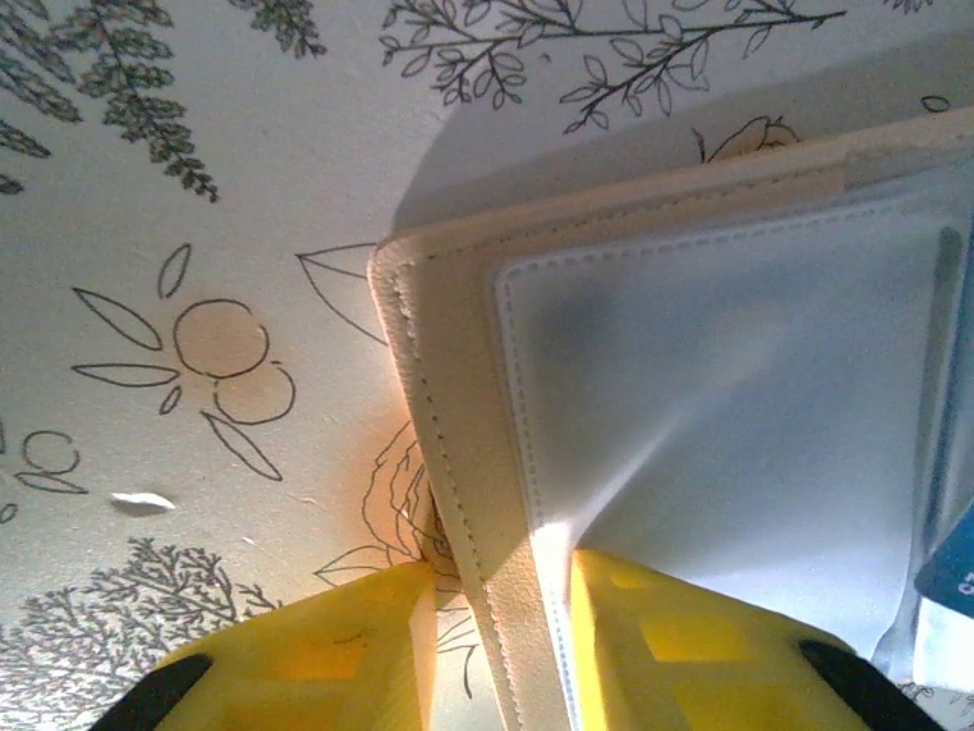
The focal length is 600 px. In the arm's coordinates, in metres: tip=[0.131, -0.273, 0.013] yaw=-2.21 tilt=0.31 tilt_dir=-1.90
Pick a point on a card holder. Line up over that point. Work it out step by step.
Card holder: at (725, 335)
Where the gripper would land: (503, 583)
Offset right in the picture ≈ 0.030 m
Offset up in the picture ≈ 0.040 m
Picture right, in the arm's axes = (cos(yaw), sin(yaw)) = (cos(-2.21), sin(-2.21)) = (-0.597, -0.803)
Picture up, in the arm's axes = (-sin(yaw), cos(yaw)) = (0.803, -0.597)
Move = offset right * picture right + offset up * picture up = 0.030 * (-0.597, -0.803) + 0.040 * (0.803, -0.597) = (0.014, -0.048) m
New position = tip + move = (0.131, -0.273) + (0.014, -0.048) = (0.145, -0.321) m
Distance to move = sqrt(0.014^2 + (-0.048)^2) = 0.050 m
Lined up to begin with (within 0.02 m)? 0.050 >= 0.02, so no
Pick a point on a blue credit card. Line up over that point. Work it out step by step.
Blue credit card: at (945, 579)
Where the gripper would land: (503, 583)
Offset right in the picture ≈ 0.069 m
Offset up in the picture ≈ -0.002 m
Picture right, in the arm's axes = (cos(yaw), sin(yaw)) = (cos(-2.21), sin(-2.21)) = (-0.597, -0.803)
Picture up, in the arm's axes = (-sin(yaw), cos(yaw)) = (0.803, -0.597)
Move = offset right * picture right + offset up * picture up = 0.069 * (-0.597, -0.803) + (-0.002) * (0.803, -0.597) = (-0.043, -0.054) m
New position = tip + move = (0.131, -0.273) + (-0.043, -0.054) = (0.088, -0.327) m
Distance to move = sqrt((-0.043)^2 + (-0.054)^2) = 0.069 m
Lined up to begin with (within 0.02 m)? 0.069 >= 0.02, so no
